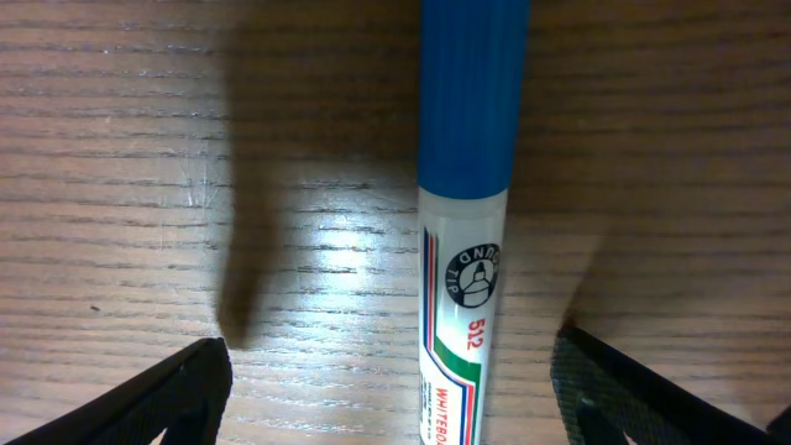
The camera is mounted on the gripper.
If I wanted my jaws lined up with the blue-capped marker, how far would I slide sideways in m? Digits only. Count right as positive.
0.011
